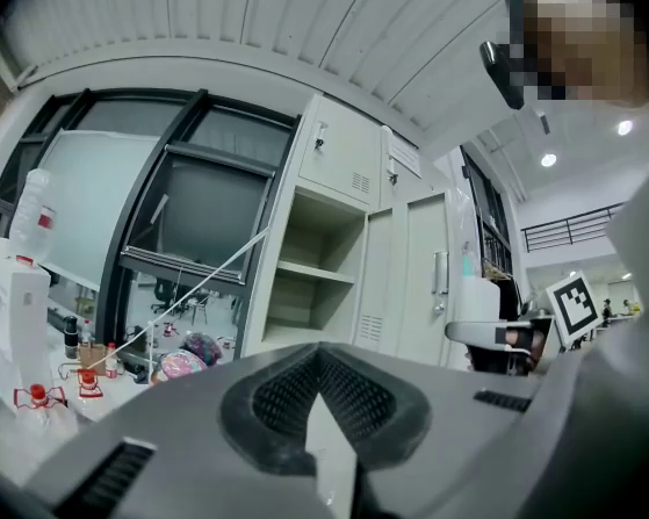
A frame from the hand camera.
the spot at pixel (418,339)-to-spot at pixel (469,164) depth gap - 292.7 cm
the spot at pixel (189,181) z distance from camera - 102.2 cm
less depth (the spot at pixel (295,208) vs the spot at pixel (324,245)) - the spot at pixel (295,208)
spatial distance the spot at pixel (189,181) to the spot at pixel (295,208) - 103.9 cm
point-to-point distance the spot at pixel (324,245)–the spot at pixel (418,339) - 63.7 cm
